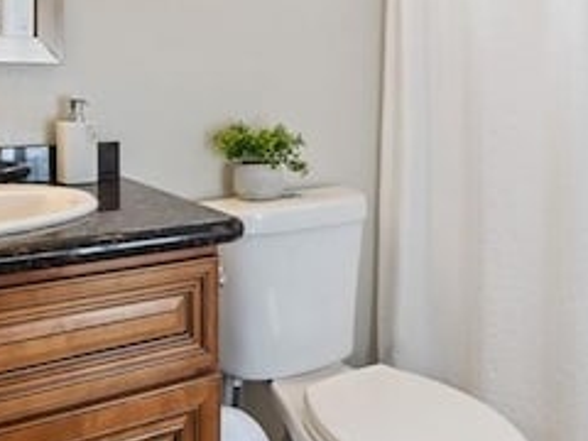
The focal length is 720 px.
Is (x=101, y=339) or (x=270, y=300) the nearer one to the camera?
(x=101, y=339)

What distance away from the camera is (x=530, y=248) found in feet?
5.73

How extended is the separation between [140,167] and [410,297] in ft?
2.76

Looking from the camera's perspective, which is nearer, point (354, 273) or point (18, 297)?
point (18, 297)

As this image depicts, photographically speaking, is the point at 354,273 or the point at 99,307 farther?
the point at 354,273

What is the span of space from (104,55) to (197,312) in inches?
27.8

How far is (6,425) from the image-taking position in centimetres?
100

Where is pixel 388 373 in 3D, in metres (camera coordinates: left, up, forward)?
(-0.21, -0.33, 1.70)

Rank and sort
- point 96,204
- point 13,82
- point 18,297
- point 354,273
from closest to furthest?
point 18,297, point 96,204, point 13,82, point 354,273

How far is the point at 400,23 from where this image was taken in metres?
1.94

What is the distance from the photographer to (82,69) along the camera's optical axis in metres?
1.54

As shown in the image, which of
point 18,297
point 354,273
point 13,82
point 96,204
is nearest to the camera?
point 18,297

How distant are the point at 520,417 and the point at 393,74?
917 millimetres

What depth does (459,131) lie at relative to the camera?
188 cm

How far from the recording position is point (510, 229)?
1.78m

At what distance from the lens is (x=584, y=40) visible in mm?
1541

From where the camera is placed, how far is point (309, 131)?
75.4 inches

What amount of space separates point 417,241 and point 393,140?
0.93 ft

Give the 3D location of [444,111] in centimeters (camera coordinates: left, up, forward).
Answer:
(-40, 29, 190)

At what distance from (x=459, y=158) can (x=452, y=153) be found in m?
0.02

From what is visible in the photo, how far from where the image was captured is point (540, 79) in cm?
166

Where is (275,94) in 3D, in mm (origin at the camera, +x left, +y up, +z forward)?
(49, 332, 1837)

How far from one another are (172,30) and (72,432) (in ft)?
3.11
